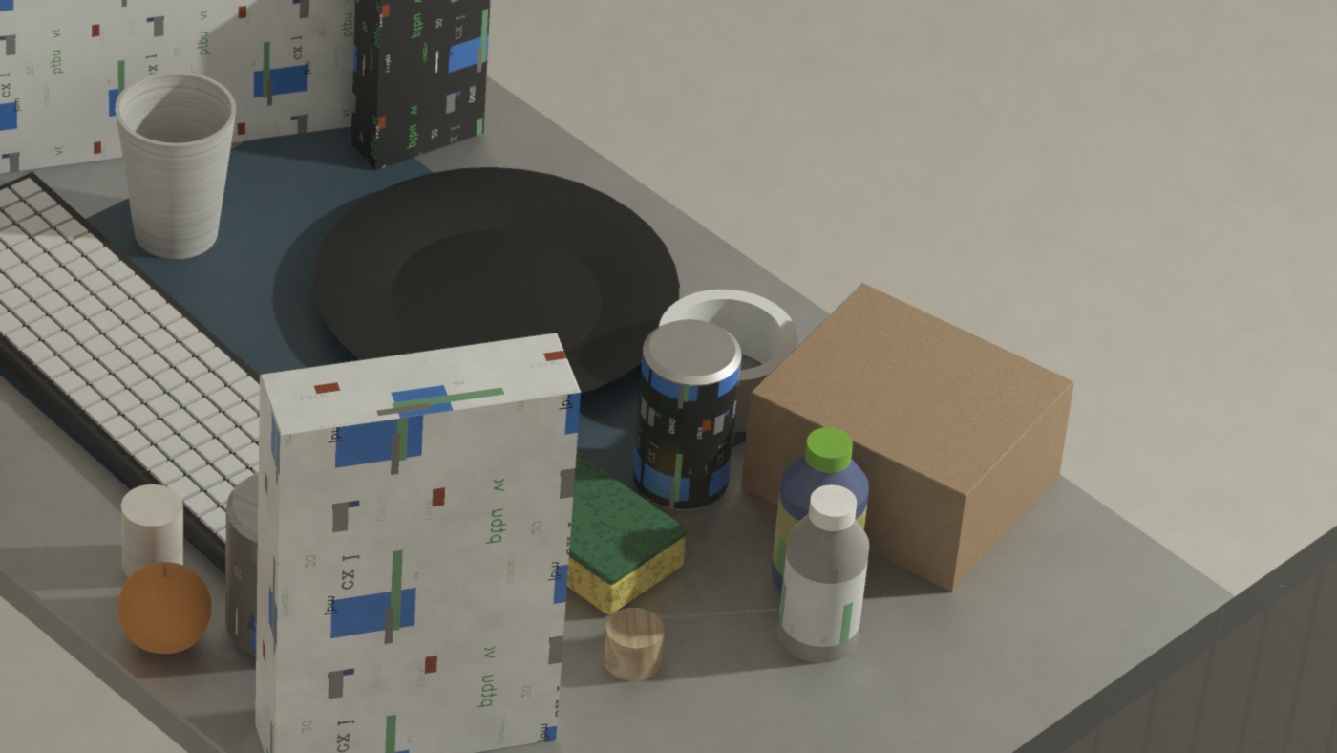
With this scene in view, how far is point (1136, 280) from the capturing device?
4801 millimetres

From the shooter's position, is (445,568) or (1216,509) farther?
(1216,509)

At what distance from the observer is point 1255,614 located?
10.217 ft

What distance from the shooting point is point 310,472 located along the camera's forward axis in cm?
295.6

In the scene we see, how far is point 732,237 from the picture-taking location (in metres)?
4.81

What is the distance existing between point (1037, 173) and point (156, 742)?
3.852ft

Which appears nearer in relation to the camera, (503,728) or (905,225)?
(503,728)

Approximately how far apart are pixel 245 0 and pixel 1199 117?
169.8 cm

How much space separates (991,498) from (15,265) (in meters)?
0.72

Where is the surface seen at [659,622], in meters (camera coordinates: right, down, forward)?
(-0.006, 0.161, 3.219)

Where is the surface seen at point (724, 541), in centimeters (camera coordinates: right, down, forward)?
(3.8, 11.1, 332.5)

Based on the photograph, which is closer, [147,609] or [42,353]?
[147,609]

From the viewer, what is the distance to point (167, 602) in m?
3.17

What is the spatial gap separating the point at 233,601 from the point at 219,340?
289 millimetres

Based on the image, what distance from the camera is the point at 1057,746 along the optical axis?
118.69 inches

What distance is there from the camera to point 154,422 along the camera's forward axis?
3.35m

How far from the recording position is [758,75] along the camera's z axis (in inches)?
197.12
